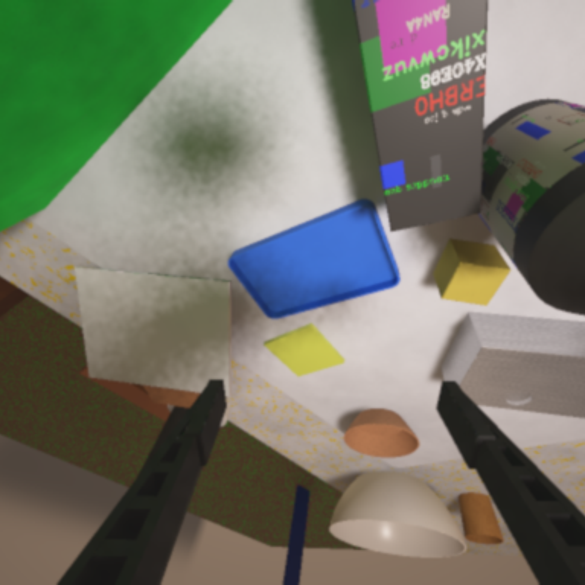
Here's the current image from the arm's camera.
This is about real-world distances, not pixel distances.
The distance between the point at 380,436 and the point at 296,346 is 21 centimeters.
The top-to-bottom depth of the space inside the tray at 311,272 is 1 centimeter.
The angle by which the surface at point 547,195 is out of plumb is 0°.
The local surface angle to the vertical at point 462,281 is 89°.
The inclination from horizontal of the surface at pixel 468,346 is 90°.
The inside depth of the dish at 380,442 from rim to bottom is 2 centimeters.
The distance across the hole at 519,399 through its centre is 2 centimeters.
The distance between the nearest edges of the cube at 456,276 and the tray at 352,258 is 3 centimeters.
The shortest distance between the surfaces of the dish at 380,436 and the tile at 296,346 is 9 centimeters.
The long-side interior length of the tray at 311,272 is 13 centimeters.
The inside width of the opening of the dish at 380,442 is 9 centimeters.
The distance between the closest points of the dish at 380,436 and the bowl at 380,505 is 10 centimeters.
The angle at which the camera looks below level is 49°.
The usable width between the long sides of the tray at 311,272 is 7 centimeters.
